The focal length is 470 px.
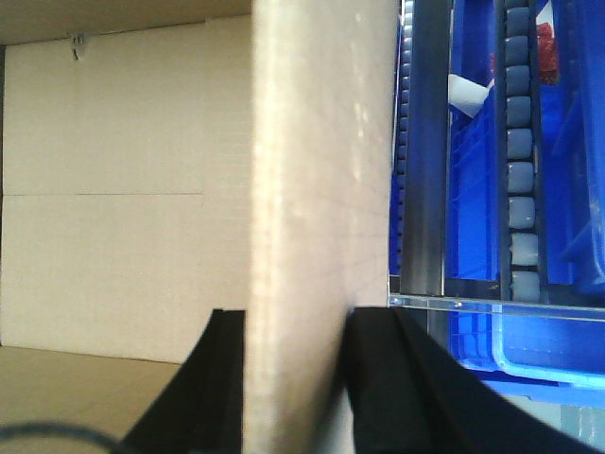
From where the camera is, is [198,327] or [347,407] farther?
[198,327]

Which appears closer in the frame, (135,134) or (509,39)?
(135,134)

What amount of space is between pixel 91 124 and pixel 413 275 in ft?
0.967

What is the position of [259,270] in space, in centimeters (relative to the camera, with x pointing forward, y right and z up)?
(6.8, -0.6, -0.9)

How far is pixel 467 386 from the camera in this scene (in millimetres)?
79

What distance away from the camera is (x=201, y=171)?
34.9 cm

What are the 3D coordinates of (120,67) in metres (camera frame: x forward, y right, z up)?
(0.370, -0.142, 0.111)

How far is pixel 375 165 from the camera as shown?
0.484ft

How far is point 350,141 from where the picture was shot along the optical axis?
10.9cm

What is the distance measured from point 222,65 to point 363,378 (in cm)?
30.3

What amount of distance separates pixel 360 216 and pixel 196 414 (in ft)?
0.224

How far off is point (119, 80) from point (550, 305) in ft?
1.273

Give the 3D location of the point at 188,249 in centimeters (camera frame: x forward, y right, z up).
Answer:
(34.9, -8.4, -2.9)

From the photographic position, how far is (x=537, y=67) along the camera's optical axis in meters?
0.474

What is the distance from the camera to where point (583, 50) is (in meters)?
0.331

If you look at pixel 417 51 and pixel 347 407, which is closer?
pixel 347 407

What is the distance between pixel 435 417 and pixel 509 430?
10 millimetres

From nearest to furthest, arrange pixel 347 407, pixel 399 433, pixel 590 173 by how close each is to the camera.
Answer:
pixel 399 433 < pixel 347 407 < pixel 590 173

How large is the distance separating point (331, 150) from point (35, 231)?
37.4cm

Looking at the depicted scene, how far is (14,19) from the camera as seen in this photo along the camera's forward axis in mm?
354

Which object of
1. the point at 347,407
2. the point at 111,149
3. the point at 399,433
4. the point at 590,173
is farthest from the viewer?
the point at 111,149

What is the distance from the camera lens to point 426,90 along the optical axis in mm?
437

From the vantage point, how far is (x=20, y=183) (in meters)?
0.398
